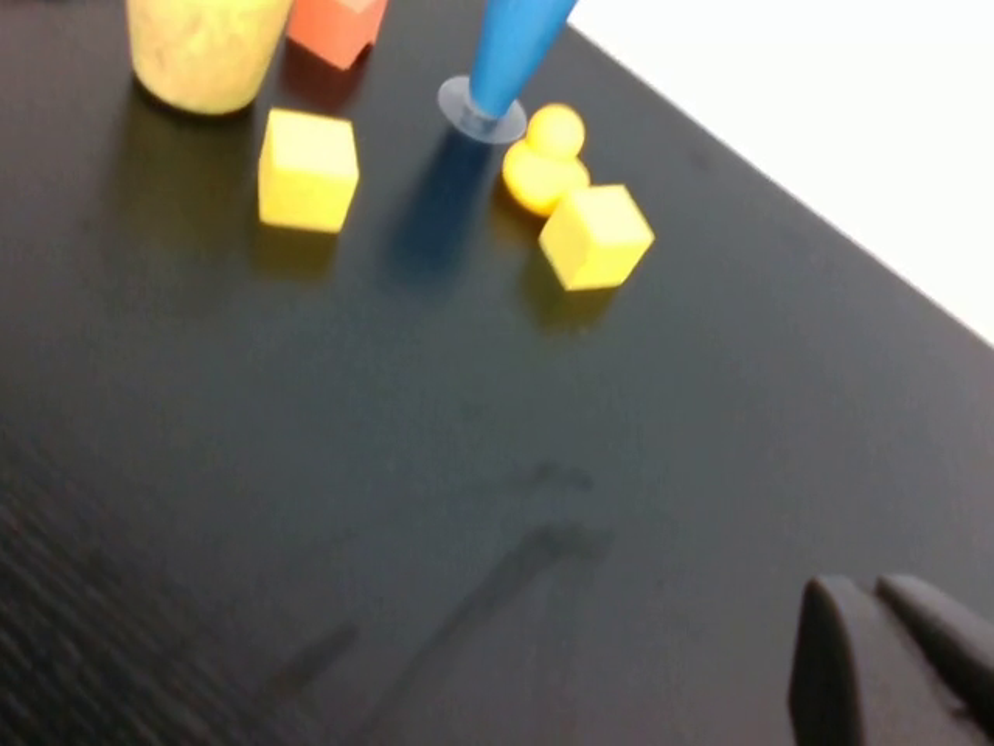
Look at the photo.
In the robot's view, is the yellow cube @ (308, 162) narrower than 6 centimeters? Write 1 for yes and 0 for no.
1
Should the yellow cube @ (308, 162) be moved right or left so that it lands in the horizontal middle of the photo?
right
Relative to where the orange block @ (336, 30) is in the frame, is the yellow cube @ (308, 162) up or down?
down
